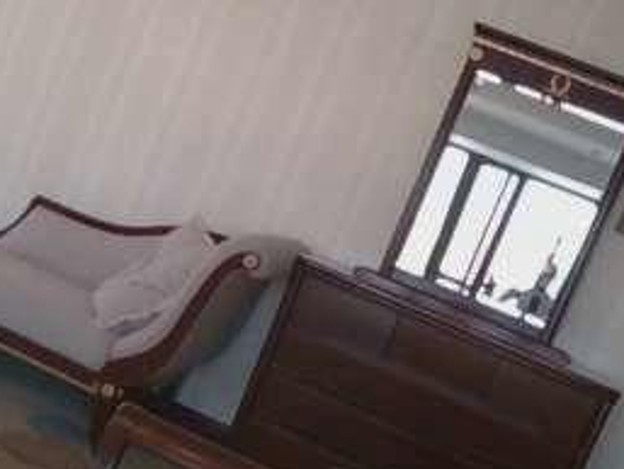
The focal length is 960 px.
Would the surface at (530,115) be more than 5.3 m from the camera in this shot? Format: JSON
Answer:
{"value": false}
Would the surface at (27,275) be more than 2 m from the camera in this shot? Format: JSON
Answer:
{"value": true}
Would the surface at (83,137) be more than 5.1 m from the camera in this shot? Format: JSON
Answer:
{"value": false}
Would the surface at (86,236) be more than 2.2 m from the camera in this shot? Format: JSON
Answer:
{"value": true}
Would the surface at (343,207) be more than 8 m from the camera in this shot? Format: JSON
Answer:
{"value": false}
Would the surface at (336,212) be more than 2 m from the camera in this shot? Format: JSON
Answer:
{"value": true}
